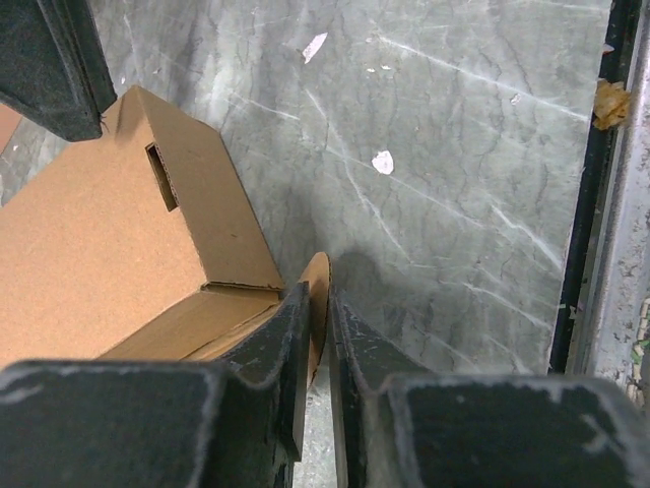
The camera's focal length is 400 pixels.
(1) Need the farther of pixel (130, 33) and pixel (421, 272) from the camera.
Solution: Pixel (130, 33).
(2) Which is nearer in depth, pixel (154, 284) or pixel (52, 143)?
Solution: Pixel (154, 284).
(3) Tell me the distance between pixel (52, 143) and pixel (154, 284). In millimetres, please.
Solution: 195 millimeters.
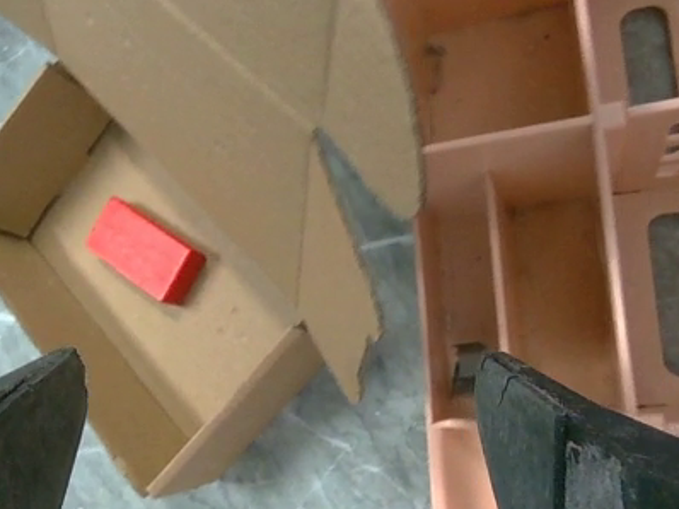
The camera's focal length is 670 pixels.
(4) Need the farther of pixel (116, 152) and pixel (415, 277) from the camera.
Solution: Pixel (116, 152).
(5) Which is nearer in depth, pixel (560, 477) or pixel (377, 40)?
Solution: Pixel (560, 477).
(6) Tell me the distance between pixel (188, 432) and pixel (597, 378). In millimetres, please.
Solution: 179 millimeters.
